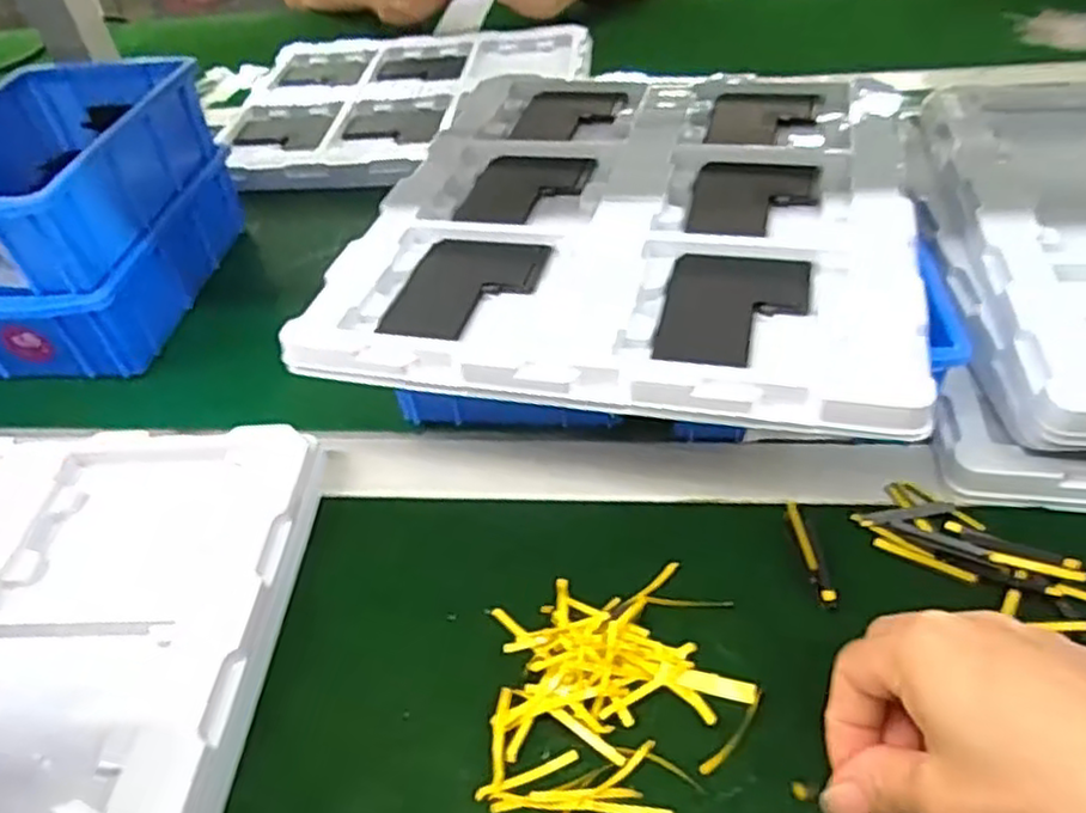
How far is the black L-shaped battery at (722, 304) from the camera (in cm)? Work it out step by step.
Edges: (662, 309), (809, 308)
Real size ≈ 6.8 cm
Size in pixels = √((809 - 662)² + (309 - 308)²) = 147 px
Focal length ≈ 800 px
Depth = focal length · real size / size in pixels = 800 · 6.8 / 147 = 37.0 cm
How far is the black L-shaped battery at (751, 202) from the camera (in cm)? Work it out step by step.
Edges: (691, 196), (819, 201)
Real size ≈ 7.0 cm
Size in pixels = √((819 - 691)² + (201 - 196)²) = 128 px
Depth = focal length · real size / size in pixels = 800 · 7.0 / 128 = 43.8 cm
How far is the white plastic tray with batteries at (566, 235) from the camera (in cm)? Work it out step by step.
Edges: (277, 333), (929, 354)
Real size ≈ 36.5 cm
Size in pixels = √((929 - 277)² + (354 - 333)²) = 652 px
Depth = focal length · real size / size in pixels = 800 · 36.5 / 652 = 44.8 cm
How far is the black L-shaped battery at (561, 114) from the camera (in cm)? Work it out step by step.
Edges: (510, 138), (627, 97)
Real size ≈ 8.4 cm
Size in pixels = √((627 - 510)² + (138 - 97)²) = 124 px
Depth = focal length · real size / size in pixels = 800 · 8.4 / 124 = 54.2 cm
